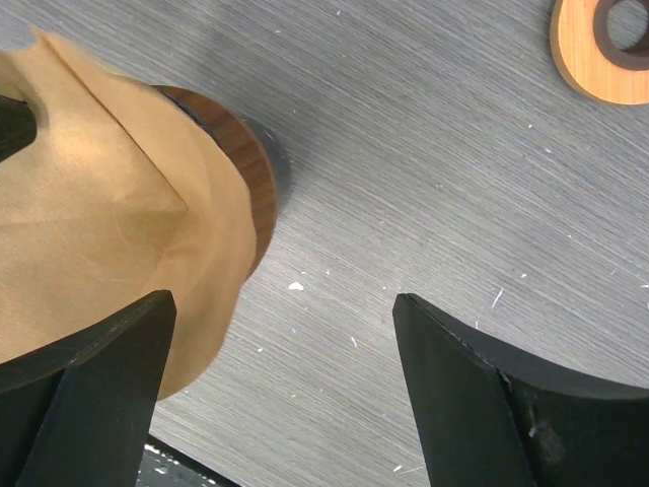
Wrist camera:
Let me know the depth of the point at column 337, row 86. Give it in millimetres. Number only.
310
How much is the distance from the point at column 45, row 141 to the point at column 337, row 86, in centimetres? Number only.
22
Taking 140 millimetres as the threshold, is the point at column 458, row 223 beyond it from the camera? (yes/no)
yes
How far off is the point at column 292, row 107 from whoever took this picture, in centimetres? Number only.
31
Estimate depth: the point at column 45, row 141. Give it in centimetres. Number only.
13
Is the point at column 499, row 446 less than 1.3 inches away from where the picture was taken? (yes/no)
no
